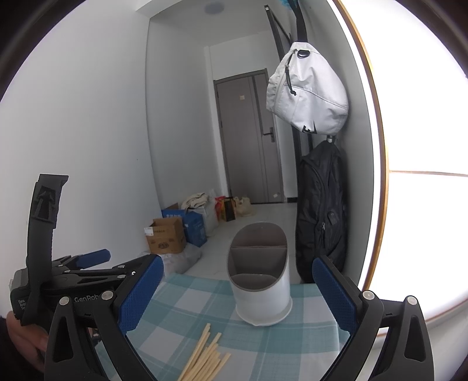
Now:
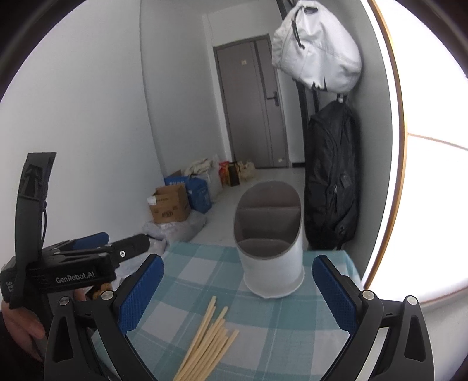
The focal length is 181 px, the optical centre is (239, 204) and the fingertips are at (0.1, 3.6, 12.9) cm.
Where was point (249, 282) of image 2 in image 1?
[240, 312]
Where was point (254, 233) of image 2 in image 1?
[245, 269]
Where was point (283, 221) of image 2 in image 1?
[271, 258]
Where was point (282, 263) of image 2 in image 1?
[271, 295]
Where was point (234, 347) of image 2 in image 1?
[225, 368]
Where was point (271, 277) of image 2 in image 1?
[260, 307]
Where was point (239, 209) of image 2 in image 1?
[232, 246]
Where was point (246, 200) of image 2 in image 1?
[239, 239]
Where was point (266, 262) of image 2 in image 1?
[256, 294]
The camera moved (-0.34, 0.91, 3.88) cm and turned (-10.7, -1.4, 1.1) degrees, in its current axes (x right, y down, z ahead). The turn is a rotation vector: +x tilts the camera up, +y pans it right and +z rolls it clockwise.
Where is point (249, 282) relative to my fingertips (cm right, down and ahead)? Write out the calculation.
Same point in image 1: (240, 312)
Lens distortion: too large to triangulate
Depth by eye ≈ 30.3 cm
Right of the camera ≈ 1.7 cm
Down from the camera ≈ 14.1 cm
From the fingertips = (right, down, depth) - fingertips = (1.7, 14.1, 30.3) - (0.1, 3.6, 12.9) = (1.6, 10.5, 17.4) cm
Is that point where the fingertips would close? no
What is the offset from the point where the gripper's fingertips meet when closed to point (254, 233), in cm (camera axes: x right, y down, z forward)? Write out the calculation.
Same point in image 1: (245, 269)
Lens distortion: small
With the camera's turn undone = (245, 269) rotated by (10.7, 1.4, -1.1) degrees = (250, 233)
Disparity in x = 250 - 254 = -4 px, too small to triangulate
Depth by eye ≈ 30.9 cm
Right of the camera ≈ 2.6 cm
Down from the camera ≈ 5.1 cm
From the fingertips = (right, down, depth) - fingertips = (2.6, 5.1, 30.9) - (0.1, 3.6, 12.9) = (2.5, 1.5, 18.0) cm
Is that point where the fingertips would close? no
